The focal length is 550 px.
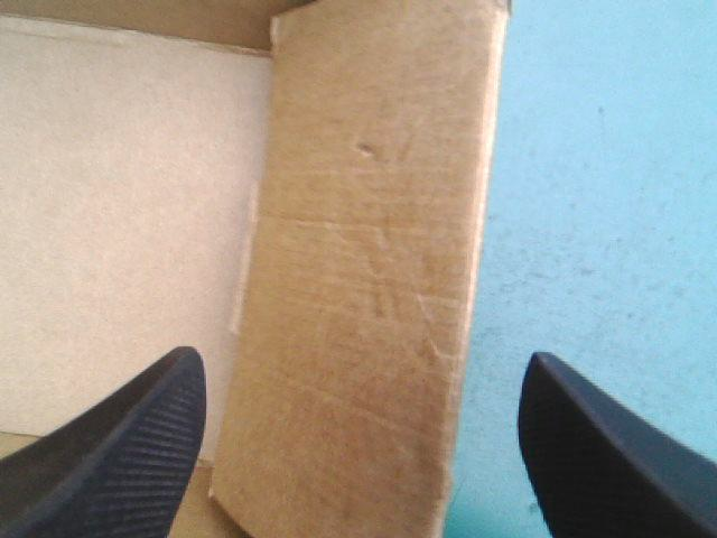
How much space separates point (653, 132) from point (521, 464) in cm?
15.3

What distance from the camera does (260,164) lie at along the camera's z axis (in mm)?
241

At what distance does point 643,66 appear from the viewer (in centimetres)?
24.1

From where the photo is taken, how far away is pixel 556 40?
0.241m

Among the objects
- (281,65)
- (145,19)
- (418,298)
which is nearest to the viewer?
(418,298)

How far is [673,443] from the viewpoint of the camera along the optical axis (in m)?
0.085

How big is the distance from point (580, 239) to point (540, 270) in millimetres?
22

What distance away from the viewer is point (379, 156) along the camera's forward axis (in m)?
0.154

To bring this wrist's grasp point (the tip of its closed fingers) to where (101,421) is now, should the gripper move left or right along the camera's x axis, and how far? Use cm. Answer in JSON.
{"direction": "left", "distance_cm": 4.1}

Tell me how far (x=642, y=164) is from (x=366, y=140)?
14.6 cm

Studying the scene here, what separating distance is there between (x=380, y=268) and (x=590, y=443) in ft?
0.233

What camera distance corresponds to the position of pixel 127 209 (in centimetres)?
24.0

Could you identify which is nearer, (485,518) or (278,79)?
(278,79)

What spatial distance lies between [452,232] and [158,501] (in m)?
0.082

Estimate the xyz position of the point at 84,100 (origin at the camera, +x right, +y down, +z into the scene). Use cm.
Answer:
(-11.7, -6.1, 24.0)

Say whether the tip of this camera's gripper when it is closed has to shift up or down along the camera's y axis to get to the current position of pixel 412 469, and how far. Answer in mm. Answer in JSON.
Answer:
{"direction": "down", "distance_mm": 22}

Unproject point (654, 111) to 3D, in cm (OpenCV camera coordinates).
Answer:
(12.8, -5.7, 24.1)

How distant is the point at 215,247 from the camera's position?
0.788 ft

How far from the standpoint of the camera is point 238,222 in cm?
24.0

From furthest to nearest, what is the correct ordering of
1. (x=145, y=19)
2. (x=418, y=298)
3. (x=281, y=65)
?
1. (x=145, y=19)
2. (x=281, y=65)
3. (x=418, y=298)

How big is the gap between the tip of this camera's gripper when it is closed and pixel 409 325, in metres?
0.023

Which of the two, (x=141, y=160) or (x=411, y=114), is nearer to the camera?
(x=411, y=114)

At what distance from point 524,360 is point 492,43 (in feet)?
0.499

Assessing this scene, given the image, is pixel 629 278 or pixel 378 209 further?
pixel 629 278

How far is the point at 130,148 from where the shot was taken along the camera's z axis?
0.788ft

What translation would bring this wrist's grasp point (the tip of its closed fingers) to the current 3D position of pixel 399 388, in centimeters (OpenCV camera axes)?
(0.9, 0.4, 1.7)

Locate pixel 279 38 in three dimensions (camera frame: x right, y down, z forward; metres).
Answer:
(-0.028, -0.074, 0.201)
